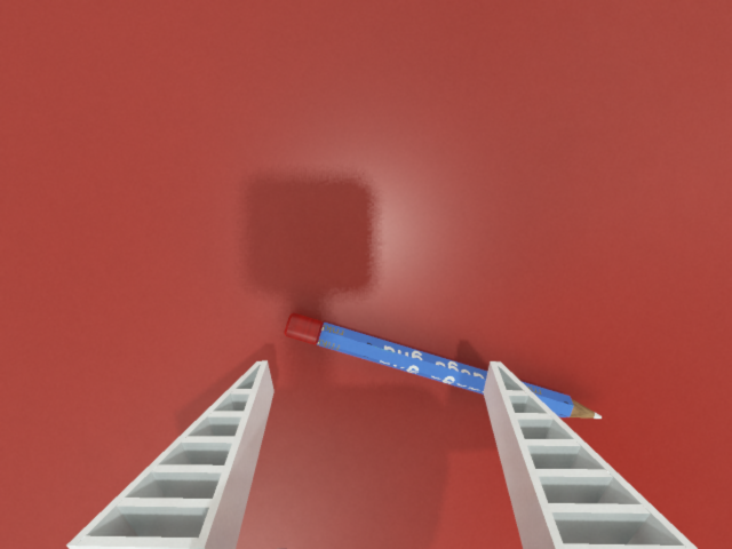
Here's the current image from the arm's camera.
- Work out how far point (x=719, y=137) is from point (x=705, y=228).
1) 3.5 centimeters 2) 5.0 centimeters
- 1)
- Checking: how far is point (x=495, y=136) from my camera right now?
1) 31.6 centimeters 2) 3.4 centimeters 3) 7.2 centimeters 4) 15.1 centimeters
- 4)
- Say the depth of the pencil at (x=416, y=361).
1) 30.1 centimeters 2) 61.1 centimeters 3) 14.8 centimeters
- 3)
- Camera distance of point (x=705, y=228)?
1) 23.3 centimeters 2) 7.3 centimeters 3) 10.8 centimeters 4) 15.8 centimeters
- 4)
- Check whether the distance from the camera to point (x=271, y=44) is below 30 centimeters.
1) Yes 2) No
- 1)
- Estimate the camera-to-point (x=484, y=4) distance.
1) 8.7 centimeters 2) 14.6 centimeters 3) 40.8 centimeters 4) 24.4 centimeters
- 2)
